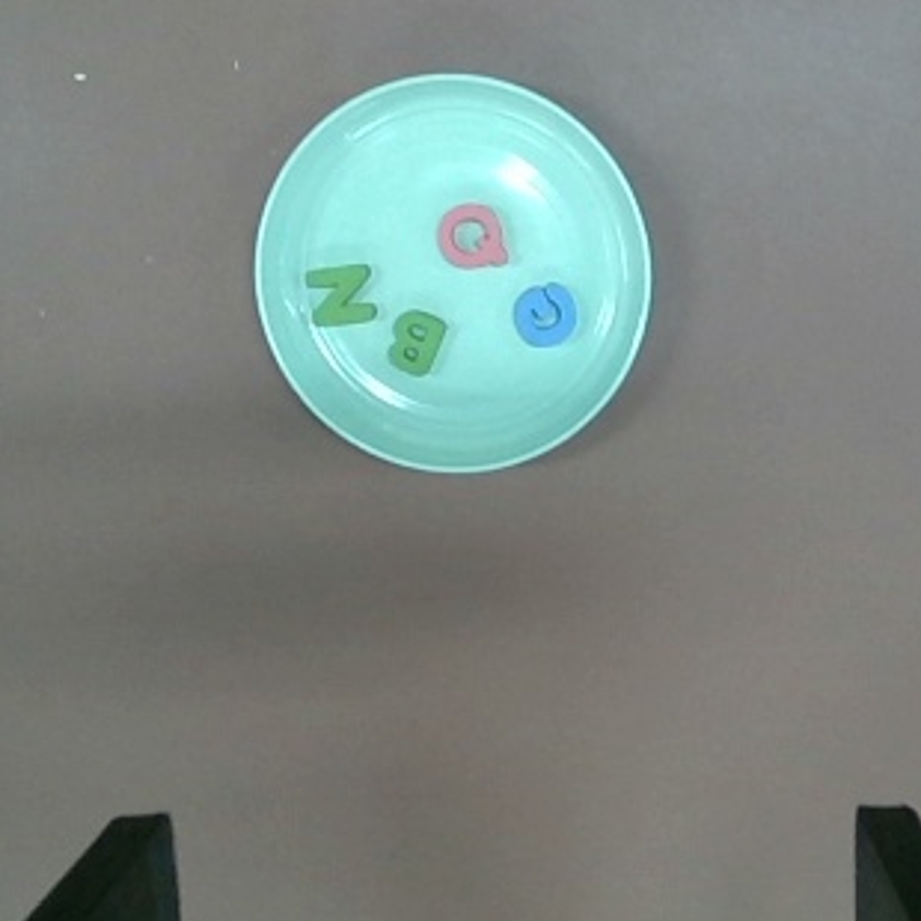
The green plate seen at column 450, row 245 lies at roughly 0.59 m from the camera.
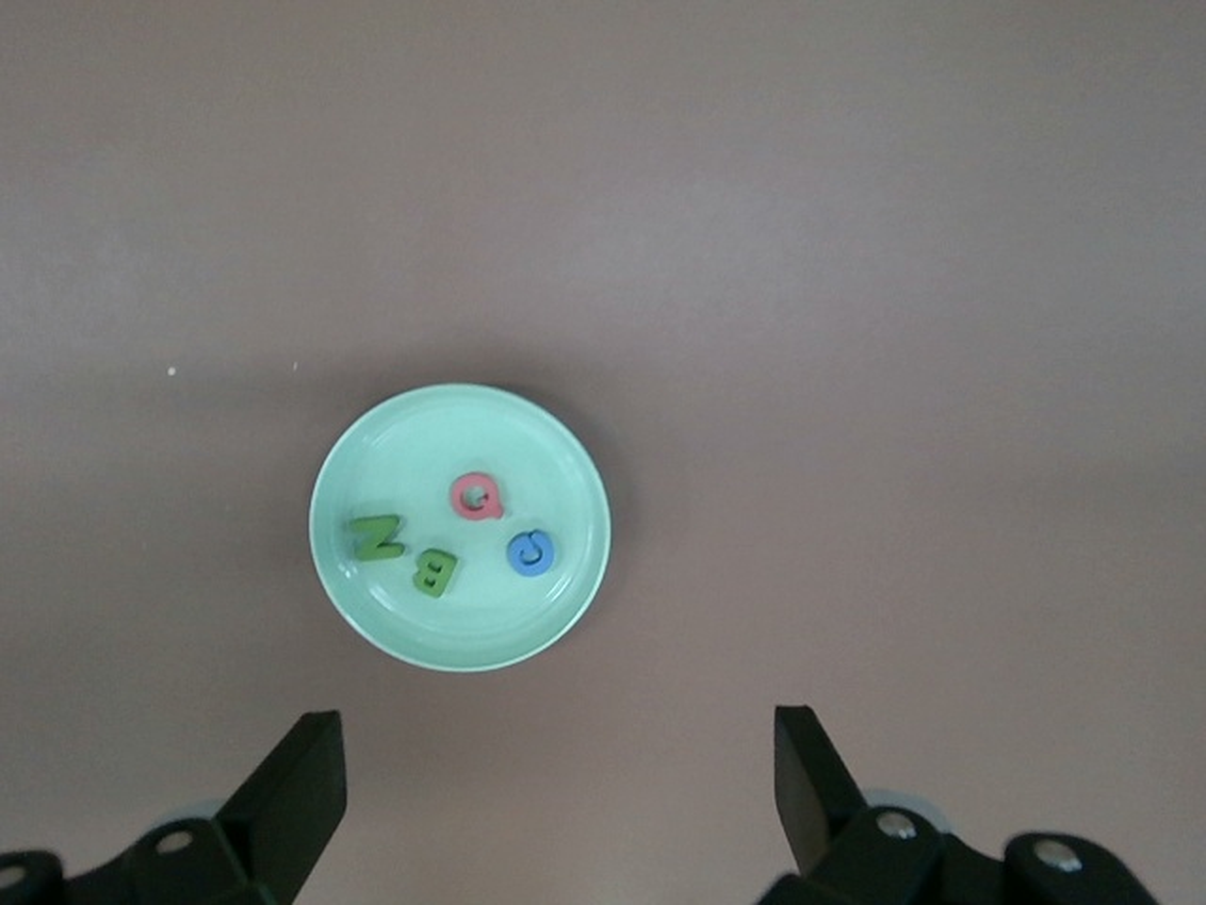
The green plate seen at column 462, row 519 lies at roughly 0.50 m from the camera.
